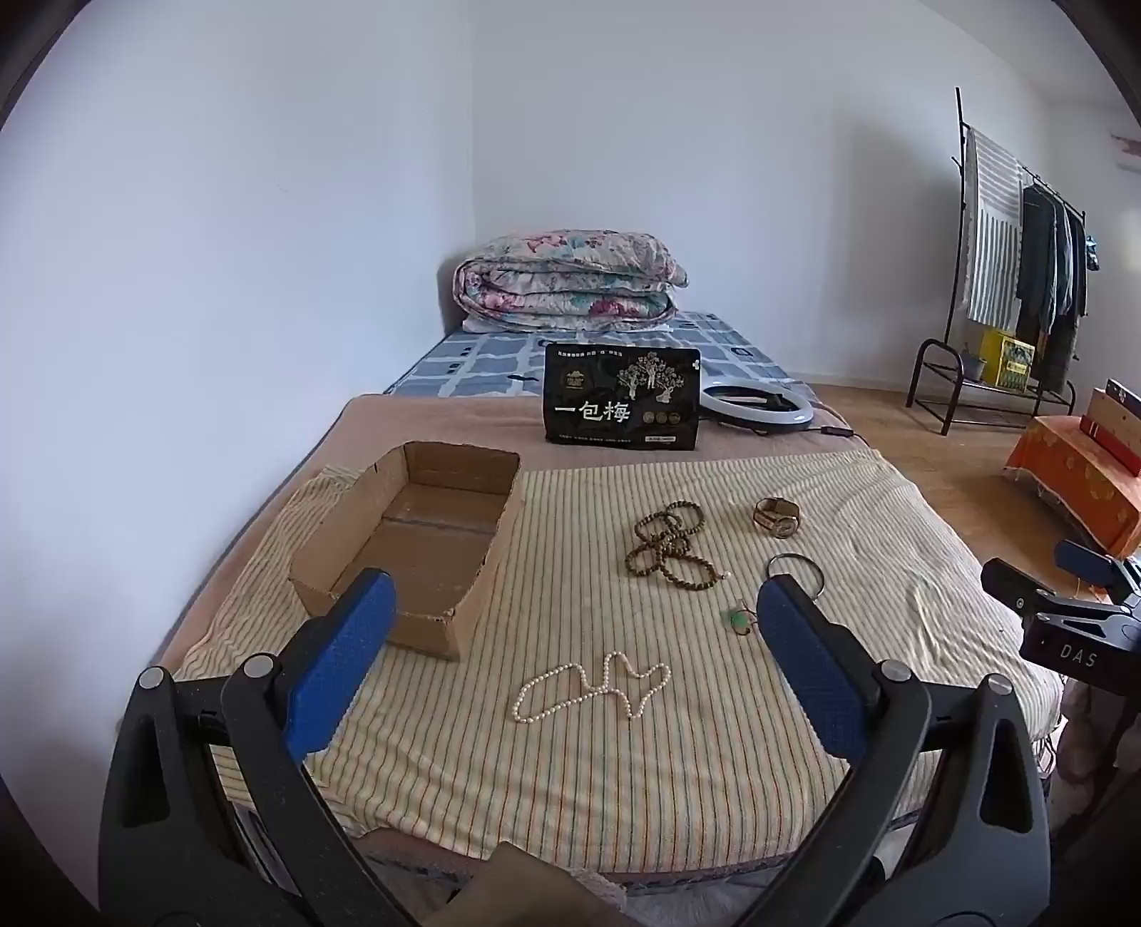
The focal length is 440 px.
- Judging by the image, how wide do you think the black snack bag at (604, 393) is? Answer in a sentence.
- To fit around the black snack bag at (604, 393), the fingers should spread 15.1 cm.
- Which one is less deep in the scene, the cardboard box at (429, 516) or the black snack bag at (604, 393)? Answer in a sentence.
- In this photo, of the cardboard box at (429, 516) and the black snack bag at (604, 393), the one closer to the camera is the cardboard box.
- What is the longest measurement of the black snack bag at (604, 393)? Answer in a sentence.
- A ruler laid along the black snack bag at (604, 393) would read about 23.4 cm.
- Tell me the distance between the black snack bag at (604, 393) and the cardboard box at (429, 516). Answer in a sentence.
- A straight line from the black snack bag at (604, 393) to the cardboard box at (429, 516) would be 31.3 cm long.
